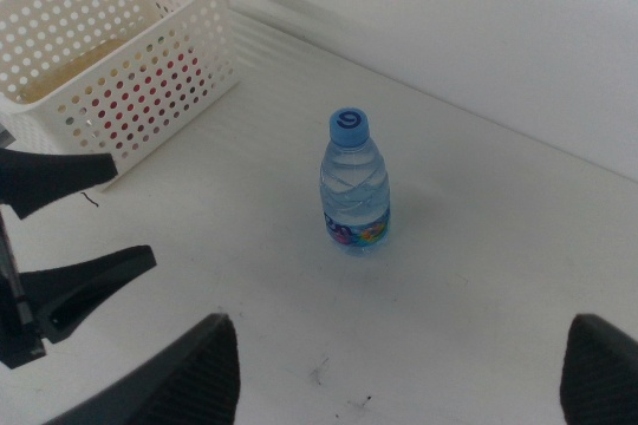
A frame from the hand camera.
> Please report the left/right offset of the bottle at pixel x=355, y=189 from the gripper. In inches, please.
About 0.8 inches left, I think.
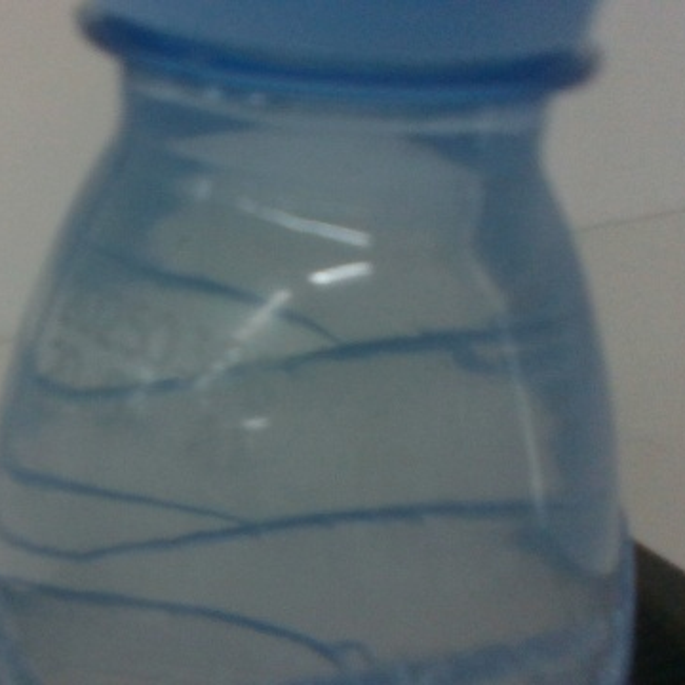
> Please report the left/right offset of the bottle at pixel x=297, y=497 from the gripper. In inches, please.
About 0.6 inches right, I think.
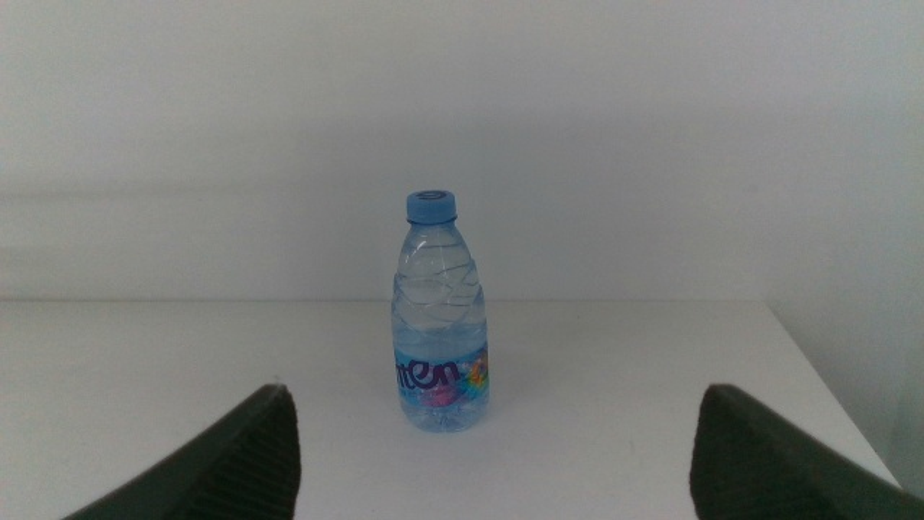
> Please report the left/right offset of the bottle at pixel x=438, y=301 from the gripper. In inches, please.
About 0.9 inches left, I think.
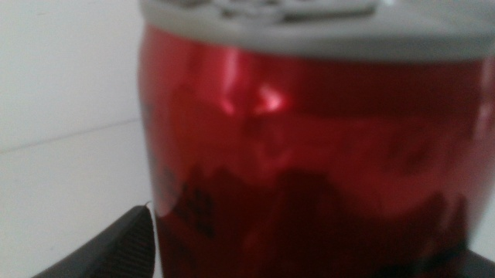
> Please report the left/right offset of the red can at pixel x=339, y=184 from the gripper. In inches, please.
About 2.8 inches right, I think.
